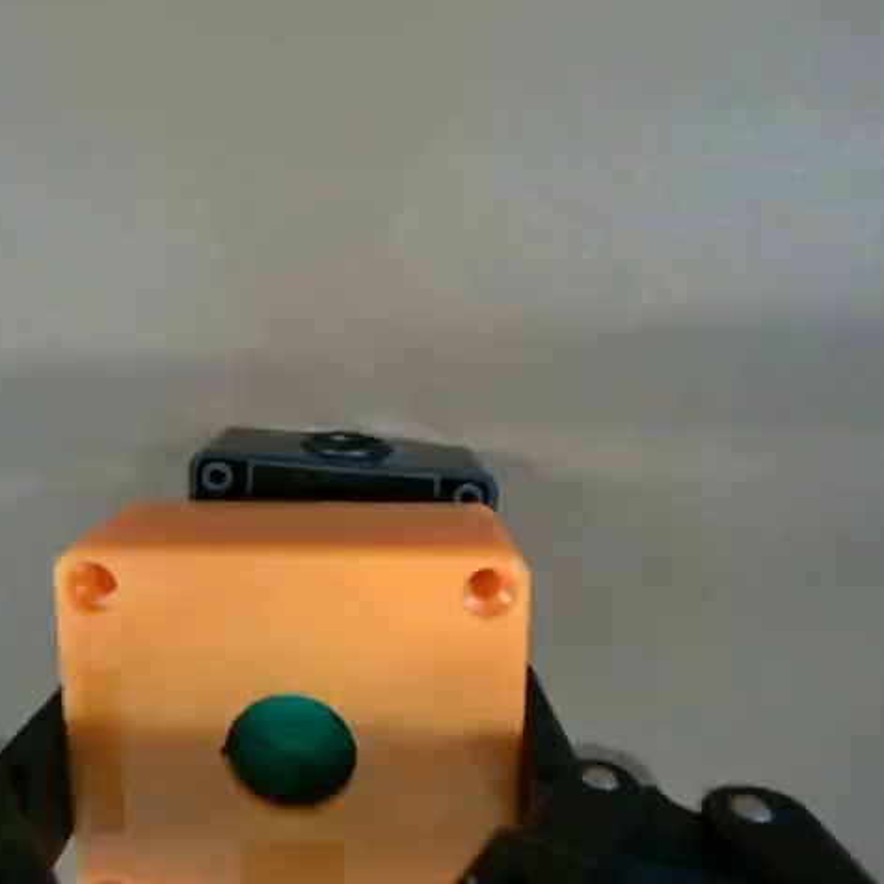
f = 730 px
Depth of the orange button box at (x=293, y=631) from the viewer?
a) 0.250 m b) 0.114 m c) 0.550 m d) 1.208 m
b
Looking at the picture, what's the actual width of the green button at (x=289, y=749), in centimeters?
2.0 cm.
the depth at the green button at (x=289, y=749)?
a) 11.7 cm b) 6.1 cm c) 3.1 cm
a
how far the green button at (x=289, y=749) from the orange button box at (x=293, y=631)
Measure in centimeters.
2.0 cm.
